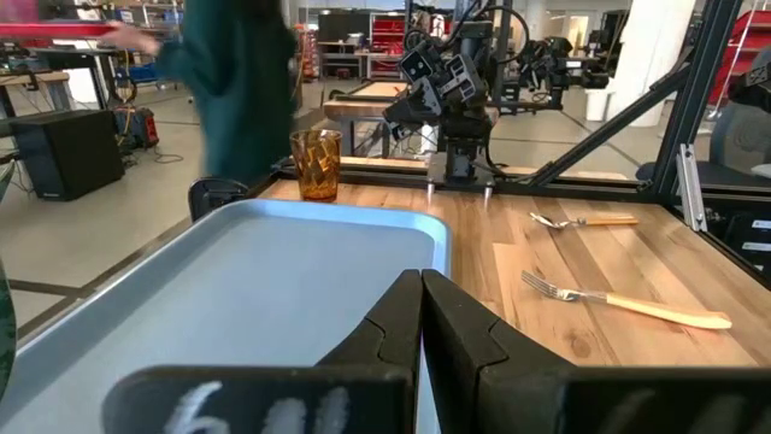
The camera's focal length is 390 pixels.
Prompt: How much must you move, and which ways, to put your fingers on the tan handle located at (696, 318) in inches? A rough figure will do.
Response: 12 in to the right, 7 in down and 9 in forward, relative to the hand.

